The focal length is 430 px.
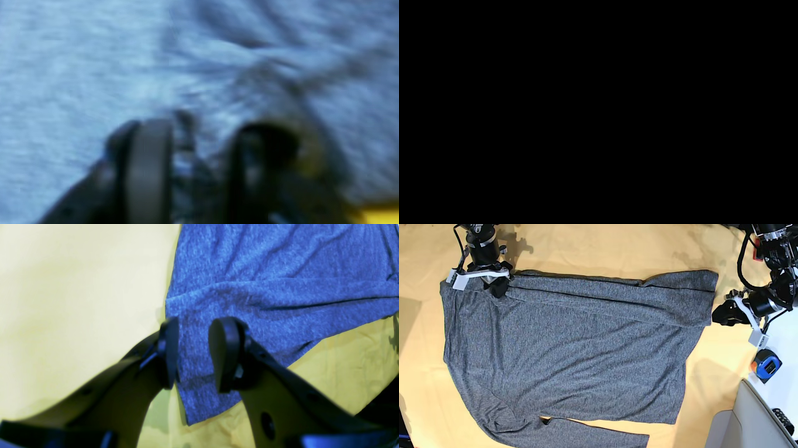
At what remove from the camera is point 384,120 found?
105 mm

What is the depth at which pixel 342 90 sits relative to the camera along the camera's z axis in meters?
0.112

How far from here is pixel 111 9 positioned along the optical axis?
0.183 m

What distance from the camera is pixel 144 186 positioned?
0.087 m

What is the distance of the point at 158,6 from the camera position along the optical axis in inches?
6.60

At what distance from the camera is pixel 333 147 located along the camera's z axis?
0.108 metres
